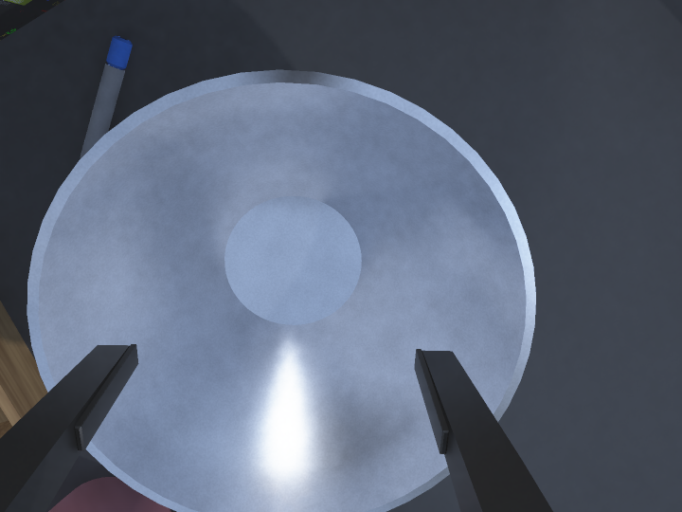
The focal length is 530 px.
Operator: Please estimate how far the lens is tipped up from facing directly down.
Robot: about 19 deg
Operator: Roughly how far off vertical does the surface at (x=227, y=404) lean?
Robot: about 35 deg
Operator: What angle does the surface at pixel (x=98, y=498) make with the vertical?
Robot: about 15 deg
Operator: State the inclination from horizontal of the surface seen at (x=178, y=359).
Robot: about 54 deg
